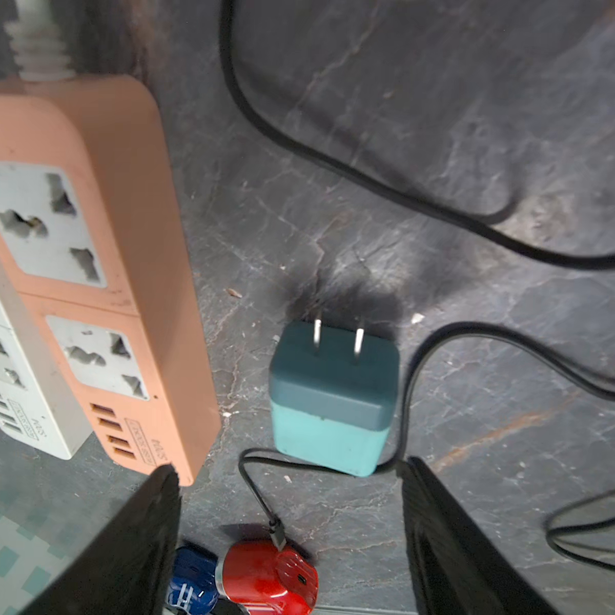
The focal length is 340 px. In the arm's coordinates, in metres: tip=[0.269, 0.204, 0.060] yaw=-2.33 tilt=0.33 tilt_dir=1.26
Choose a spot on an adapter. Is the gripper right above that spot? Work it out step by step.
Adapter: at (334, 393)
Spot straight below the gripper: (311, 418)
Error right in the picture ≈ 0.006 m
Error up in the picture ≈ 0.013 m
Picture right, in the arm's axes = (cos(yaw), sin(yaw)) = (cos(-2.33), sin(-2.33)) = (-0.688, -0.725)
Picture up, in the arm's axes = (-sin(yaw), cos(yaw)) = (0.725, -0.688)
Move = error right · picture right + error up · picture up = 0.006 · (-0.688, -0.725) + 0.013 · (0.725, -0.688) = (0.005, -0.013) m
Target = tip + move = (0.269, 0.204) + (0.005, -0.013) = (0.274, 0.191) m
Distance to move = √(0.005² + (-0.013)²) = 0.014 m
Lined up (within 0.02 m)? 0.014 < 0.02, so yes
